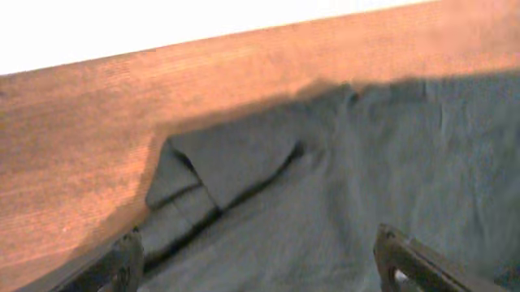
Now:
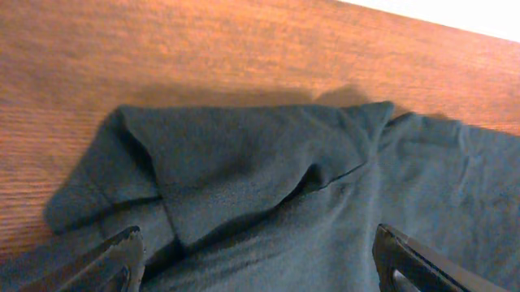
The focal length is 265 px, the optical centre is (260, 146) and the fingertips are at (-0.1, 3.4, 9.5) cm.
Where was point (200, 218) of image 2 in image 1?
[226, 190]
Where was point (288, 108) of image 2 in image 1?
[270, 109]
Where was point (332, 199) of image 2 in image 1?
[314, 163]
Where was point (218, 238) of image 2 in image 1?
[240, 200]
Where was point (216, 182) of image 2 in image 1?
[231, 166]
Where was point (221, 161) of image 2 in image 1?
[228, 155]
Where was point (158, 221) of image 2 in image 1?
[203, 196]
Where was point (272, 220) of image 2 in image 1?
[273, 183]
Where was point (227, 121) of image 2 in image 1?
[227, 129]
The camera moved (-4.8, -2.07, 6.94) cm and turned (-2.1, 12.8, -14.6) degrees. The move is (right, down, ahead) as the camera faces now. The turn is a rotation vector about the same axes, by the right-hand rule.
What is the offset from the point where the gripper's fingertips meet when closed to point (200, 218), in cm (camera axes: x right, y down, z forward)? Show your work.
Match in image 1: (226, 190)
Lens distortion: small
Corrected for the turn = (226, 190) rotated by (2.1, -12.8, 14.6) degrees = (154, 164)
Parallax in y = 164 - 218 = -54 px
Pixels from centre = 164 - 146 = 18 px
Depth = (focal length * move down - pixels from centre * move ahead) / parallax = (265 * (-2.07) - 18 * 6.94) / (-54) = (-548.55 - 124.92) / (-54) = -673.47 / (-54) = 12.5 cm
Right of the camera = (x - centre x) * depth / focal length = (200 - 260) * 12.5 / 265 = -2.8 cm
Down from the camera = (y - centre y) * depth / focal length = (218 - 146) * 12.5 / 265 = 3.4 cm
Offset = (right, down, depth) - fingertips = (-2.8, 3.4, 12.5) - (-0.1, 3.4, 9.5) = (-2.7, 0.0, 3.0) cm
Between the fingers? no
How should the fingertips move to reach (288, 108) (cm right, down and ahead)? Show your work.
Match in image 1: (270, 109)
Lens distortion: small
Corrected for the turn = (270, 109) rotated by (2.1, -12.8, 14.6) degrees = (221, 95)
Parallax in x = 221 - 288 = -67 px
Pixels from centre = 221 - 260 = -39 px
Depth = (focal length * move right - pixels from centre * move ahead) / parallax = (265 * (-4.8) - (-39) * 6.94) / (-67) = (-1272 - (-270.66)) / (-67) = -1001.34 / (-67) = 14.9 cm
Right of the camera = (x - centre x) * depth / focal length = (288 - 260) * 14.9 / 265 = 1.6 cm
Down from the camera = (y - centre y) * depth / focal length = (108 - 146) * 14.9 / 265 = -2.1 cm
Offset = (right, down, depth) - fingertips = (1.6, -2.1, 14.9) - (-0.1, 3.4, 9.5) = (1.7, -5.5, 5.4) cm
Between the fingers? no
